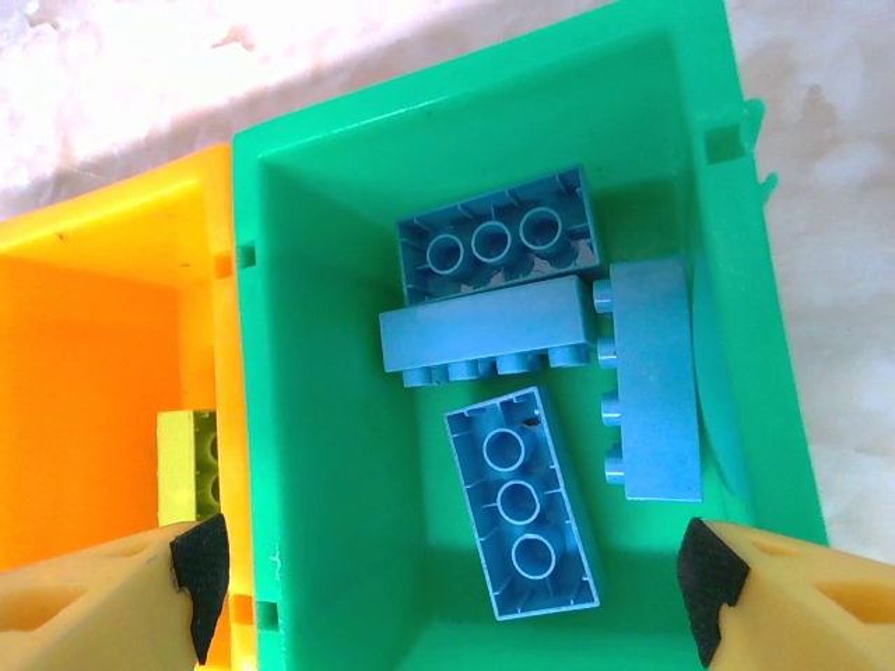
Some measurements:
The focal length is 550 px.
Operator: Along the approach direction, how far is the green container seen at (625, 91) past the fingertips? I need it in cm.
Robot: 6.8 cm or so.
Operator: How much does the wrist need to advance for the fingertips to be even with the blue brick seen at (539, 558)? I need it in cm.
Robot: Still 5.0 cm.
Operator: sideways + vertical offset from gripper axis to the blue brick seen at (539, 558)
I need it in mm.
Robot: The in-plane displacement from the gripper axis to the blue brick seen at (539, 558) amounts to 27 mm to the right and 57 mm down.
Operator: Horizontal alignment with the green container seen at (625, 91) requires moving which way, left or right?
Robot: Right, that's it.
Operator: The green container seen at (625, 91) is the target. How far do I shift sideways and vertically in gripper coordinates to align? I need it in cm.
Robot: You'd move 4.0 cm to the right and 7.0 cm up.
